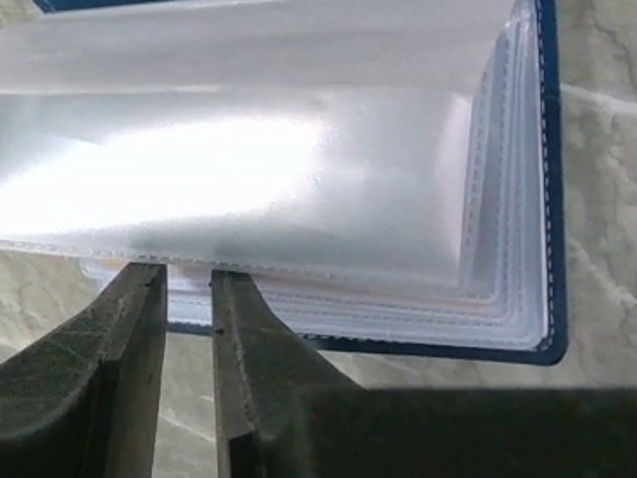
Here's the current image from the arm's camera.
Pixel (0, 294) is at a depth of 223 millimeters.
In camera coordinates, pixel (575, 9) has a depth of 137 millimeters.
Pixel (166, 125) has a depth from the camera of 129 millimeters.
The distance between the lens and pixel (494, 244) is 134 millimeters.
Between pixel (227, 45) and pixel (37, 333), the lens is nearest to pixel (227, 45).
